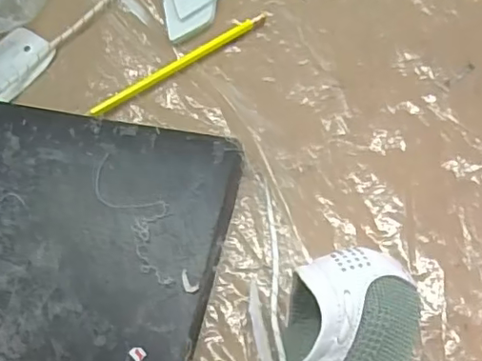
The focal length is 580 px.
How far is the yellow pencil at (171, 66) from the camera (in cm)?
45.2
